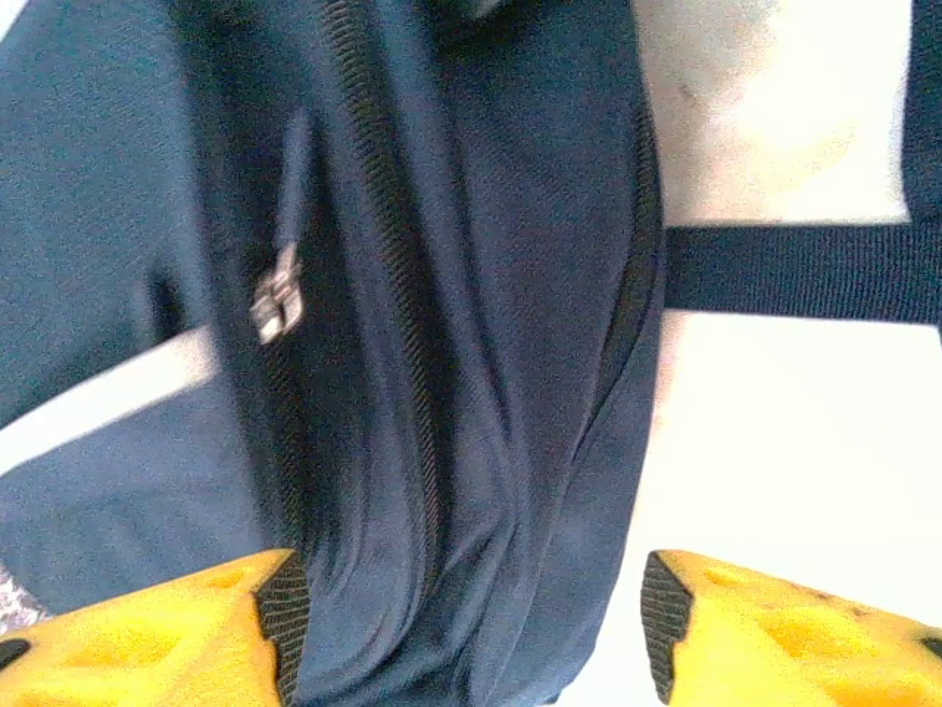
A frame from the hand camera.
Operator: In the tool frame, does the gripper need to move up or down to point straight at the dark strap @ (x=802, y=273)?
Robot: Move up.
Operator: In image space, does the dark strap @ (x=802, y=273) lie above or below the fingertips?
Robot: In the image, the dark strap @ (x=802, y=273) is above the fingertips.
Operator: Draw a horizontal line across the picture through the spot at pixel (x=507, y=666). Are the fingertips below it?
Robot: No.
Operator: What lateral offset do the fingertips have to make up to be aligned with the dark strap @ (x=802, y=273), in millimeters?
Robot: Maybe 86 millimeters right.
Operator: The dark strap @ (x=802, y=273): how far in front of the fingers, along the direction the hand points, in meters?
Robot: I'd say 0.075 meters.
